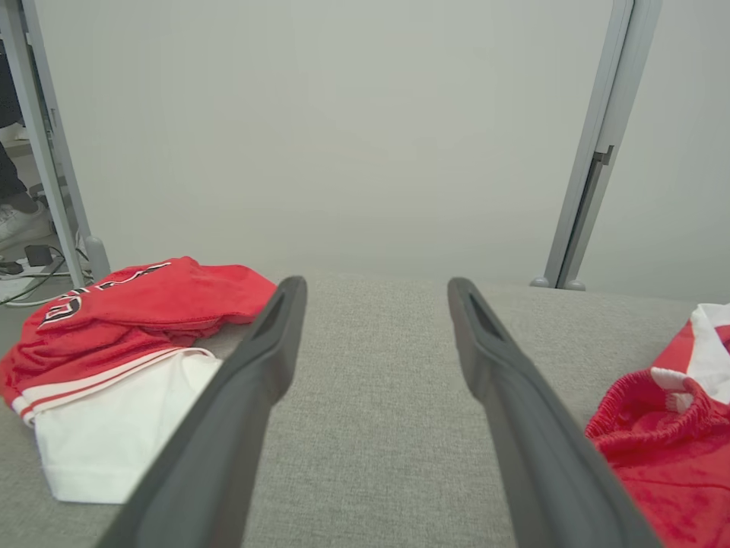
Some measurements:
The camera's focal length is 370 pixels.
How far does the camera sit from the lettered garment seen at column 115, row 334, in centimeters?

Around 27.2 cm.

depth of the spot at pixel column 365, row 41
Measure in centimeters.

It's roughly 58.4 cm from the lens.

the depth at the spot at pixel column 77, row 314, in centimeters?

Approximately 27.4 cm.

What's the distance to the spot at pixel column 33, row 201 from the camera position, in centimeters?

It's about 136.9 cm away.

From where this photo was taken, how far away is the spot at pixel column 23, row 151, in centimeters?

The spot at pixel column 23, row 151 sits about 148.6 cm away.

